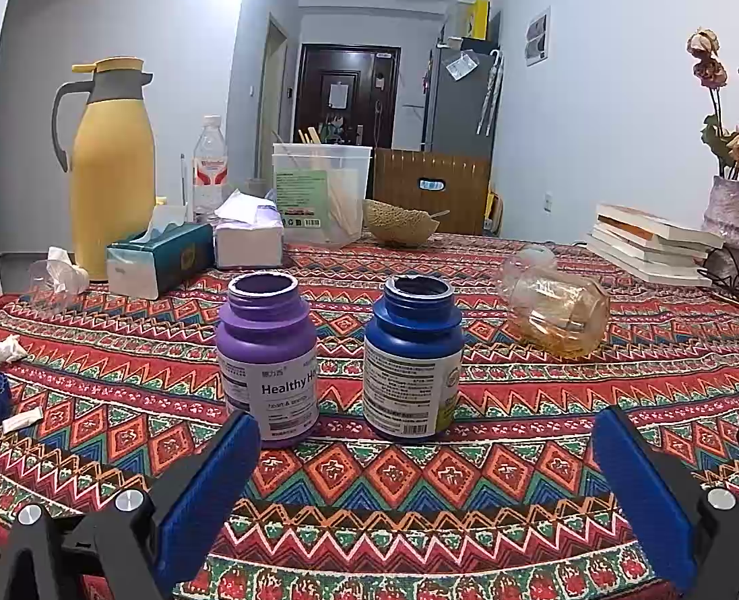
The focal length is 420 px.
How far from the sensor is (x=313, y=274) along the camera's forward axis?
1.860ft

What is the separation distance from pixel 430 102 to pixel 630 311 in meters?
2.969

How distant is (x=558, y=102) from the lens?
6.039 ft

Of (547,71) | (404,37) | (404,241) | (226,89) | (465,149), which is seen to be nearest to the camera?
(404,241)

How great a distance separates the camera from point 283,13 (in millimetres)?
3342

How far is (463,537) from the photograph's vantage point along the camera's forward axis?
185 millimetres

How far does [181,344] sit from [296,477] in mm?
202

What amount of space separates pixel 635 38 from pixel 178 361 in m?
1.733

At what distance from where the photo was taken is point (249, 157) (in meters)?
3.275

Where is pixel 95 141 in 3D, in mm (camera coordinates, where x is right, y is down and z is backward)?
(-373, -205, -434)

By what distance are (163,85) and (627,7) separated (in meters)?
2.839

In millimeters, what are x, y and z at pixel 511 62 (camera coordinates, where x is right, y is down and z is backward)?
(998, -1764, -2571)

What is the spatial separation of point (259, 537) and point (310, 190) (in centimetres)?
58.3

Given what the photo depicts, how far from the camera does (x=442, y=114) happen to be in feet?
9.904

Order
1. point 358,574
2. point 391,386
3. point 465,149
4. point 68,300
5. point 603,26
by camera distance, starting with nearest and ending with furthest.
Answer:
1. point 358,574
2. point 391,386
3. point 68,300
4. point 603,26
5. point 465,149

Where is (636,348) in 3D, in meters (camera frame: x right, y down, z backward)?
(0.294, 0.056, -0.390)

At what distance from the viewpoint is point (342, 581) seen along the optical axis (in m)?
0.160

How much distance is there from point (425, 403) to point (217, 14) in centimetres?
308.1

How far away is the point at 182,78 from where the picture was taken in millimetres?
2407

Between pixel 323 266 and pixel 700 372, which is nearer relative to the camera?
pixel 700 372

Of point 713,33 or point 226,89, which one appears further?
point 226,89

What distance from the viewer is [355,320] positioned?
0.437 m

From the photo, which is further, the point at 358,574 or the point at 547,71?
the point at 547,71
